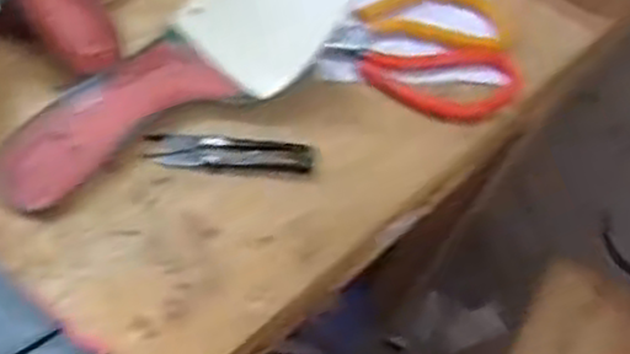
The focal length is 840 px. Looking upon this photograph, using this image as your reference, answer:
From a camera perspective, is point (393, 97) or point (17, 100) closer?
point (17, 100)

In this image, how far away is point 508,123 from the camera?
592mm

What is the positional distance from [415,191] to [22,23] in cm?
26.7

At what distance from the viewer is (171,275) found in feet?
1.544

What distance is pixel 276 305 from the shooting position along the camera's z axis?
471 millimetres

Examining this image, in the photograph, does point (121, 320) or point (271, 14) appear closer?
point (121, 320)

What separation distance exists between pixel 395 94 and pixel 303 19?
88 mm

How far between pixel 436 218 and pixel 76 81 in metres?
0.549

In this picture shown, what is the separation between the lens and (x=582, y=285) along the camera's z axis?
75.1cm

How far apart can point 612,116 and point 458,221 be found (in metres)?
0.270

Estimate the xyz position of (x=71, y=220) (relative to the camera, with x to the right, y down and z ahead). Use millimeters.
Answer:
(-142, 25, 474)

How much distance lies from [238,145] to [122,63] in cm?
9.3

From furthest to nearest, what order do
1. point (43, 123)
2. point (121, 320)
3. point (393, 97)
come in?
1. point (393, 97)
2. point (43, 123)
3. point (121, 320)

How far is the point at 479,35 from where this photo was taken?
61.2 cm

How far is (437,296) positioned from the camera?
4.221 ft

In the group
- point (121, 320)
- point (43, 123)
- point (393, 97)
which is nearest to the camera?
point (121, 320)

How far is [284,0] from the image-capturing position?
533 millimetres

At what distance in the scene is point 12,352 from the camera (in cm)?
41.8

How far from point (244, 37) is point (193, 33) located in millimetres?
37

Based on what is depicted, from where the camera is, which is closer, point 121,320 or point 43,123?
point 121,320

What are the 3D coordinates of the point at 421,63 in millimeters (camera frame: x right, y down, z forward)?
(71, -78, 598)

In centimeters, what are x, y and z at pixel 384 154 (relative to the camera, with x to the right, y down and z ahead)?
(4.2, -1.4, 53.8)

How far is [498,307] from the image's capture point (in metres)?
1.260
